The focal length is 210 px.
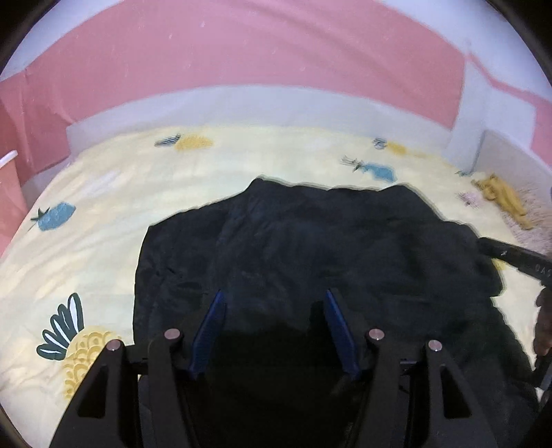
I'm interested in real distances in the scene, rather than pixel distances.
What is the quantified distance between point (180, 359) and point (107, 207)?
0.38 meters

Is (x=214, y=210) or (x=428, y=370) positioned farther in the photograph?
(x=214, y=210)

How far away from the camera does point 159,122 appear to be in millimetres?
564

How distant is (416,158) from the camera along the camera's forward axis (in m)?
0.68

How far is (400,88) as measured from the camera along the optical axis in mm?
548

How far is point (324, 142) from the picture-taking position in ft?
1.99

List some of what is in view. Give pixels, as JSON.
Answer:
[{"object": "dark garment", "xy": [311, 248]}]

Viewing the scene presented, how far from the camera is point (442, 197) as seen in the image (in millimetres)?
476

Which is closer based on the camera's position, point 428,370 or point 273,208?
point 428,370

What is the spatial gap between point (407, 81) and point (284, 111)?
1.707ft

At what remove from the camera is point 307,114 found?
623mm

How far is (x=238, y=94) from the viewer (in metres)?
0.55

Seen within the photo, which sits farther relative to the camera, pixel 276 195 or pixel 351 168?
pixel 351 168

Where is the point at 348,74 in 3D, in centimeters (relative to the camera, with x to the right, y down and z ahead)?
(25.6, -54.6, 52.7)

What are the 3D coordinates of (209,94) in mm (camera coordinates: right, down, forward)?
(-197, -449, 541)

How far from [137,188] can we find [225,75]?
17.54 inches

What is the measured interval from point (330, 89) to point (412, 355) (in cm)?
75.2

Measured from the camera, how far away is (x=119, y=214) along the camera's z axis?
0.30 meters
